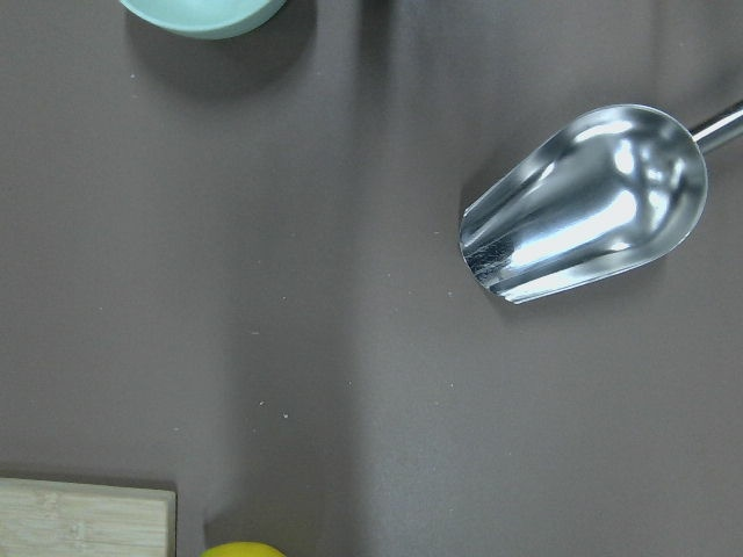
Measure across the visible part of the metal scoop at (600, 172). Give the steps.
Real span ≈ 9.9 cm
Edge pixels: (579, 117), (635, 266)
Span in pixels = sqrt((635 - 579)^2 + (266 - 117)^2) = 159 px
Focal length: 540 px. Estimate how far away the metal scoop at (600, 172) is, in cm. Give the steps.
Depth = focal length * real span / span in pixels = 540 * 9.9 / 159 = 33.6 cm
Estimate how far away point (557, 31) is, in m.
0.36
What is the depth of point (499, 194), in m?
0.34
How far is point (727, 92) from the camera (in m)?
0.35
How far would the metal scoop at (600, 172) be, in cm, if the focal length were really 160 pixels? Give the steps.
Depth = focal length * real span / span in pixels = 160 * 9.9 / 159 = 10.0 cm
